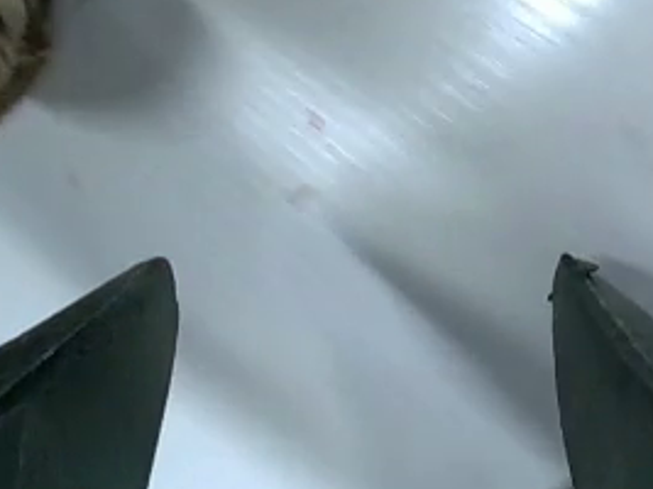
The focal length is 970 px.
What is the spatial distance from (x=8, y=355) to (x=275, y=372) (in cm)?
9.0

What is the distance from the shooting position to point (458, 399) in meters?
0.172

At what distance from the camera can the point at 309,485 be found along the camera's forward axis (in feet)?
0.659

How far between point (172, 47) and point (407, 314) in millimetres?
66

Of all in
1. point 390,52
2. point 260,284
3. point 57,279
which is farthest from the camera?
point 57,279

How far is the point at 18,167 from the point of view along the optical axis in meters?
0.215

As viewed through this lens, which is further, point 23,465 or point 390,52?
point 390,52

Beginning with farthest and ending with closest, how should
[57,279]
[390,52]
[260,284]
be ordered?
[57,279], [260,284], [390,52]

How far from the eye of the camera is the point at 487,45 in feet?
0.474

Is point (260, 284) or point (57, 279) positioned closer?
point (260, 284)

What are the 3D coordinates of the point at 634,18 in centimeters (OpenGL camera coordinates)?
(4.4, 3.2, -13.1)

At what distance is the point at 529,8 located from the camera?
0.139 m

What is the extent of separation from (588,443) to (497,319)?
42mm

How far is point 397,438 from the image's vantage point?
0.183m

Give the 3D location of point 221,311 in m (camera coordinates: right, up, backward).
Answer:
(-0.021, -0.013, -0.197)

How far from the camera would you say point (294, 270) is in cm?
18.2

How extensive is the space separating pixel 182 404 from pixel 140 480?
0.077 meters

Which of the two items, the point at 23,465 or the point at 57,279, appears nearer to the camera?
the point at 23,465

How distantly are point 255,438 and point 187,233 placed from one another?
4.6 centimetres

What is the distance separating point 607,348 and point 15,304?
163mm

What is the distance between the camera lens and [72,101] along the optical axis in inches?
7.82

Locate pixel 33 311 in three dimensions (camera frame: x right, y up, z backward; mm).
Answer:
(-68, -15, -231)

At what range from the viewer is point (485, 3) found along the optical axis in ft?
0.467
